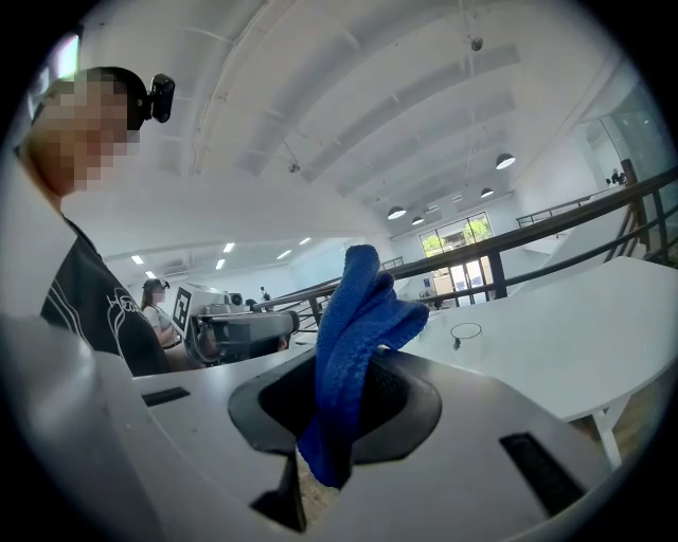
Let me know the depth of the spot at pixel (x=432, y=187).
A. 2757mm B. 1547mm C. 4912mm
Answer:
C.
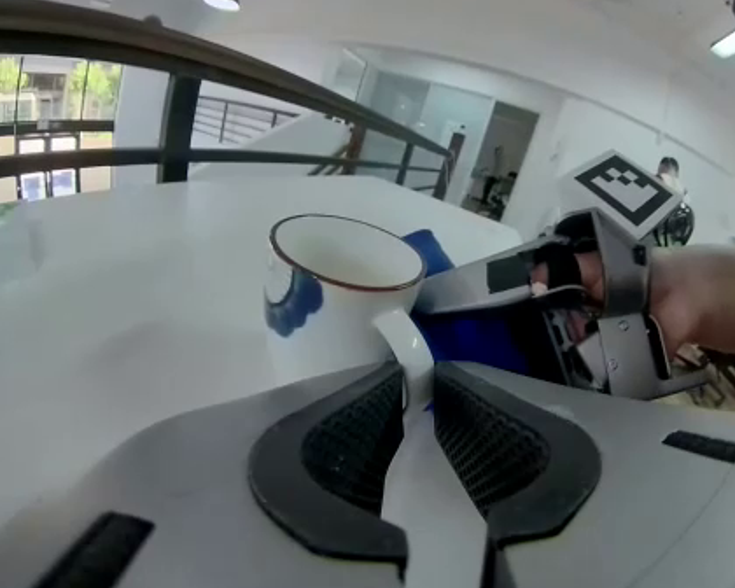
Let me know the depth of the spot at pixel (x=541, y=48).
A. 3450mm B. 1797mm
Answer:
B.
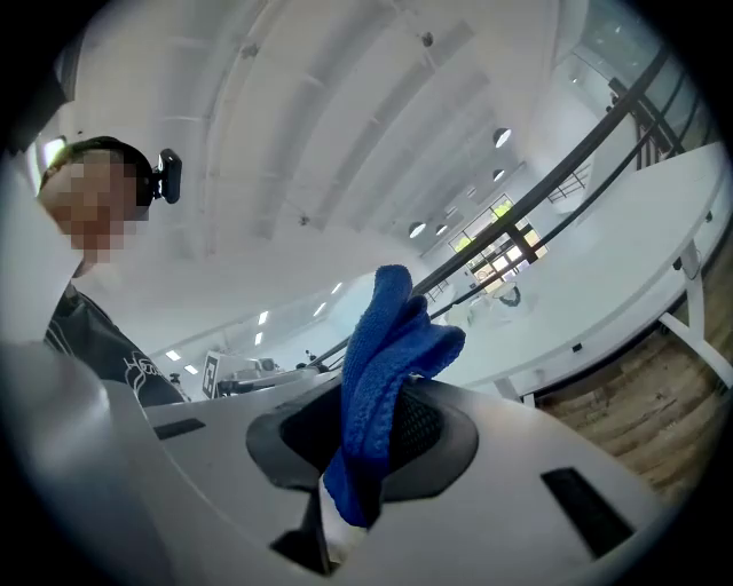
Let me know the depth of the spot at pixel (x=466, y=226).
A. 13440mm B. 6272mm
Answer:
B.
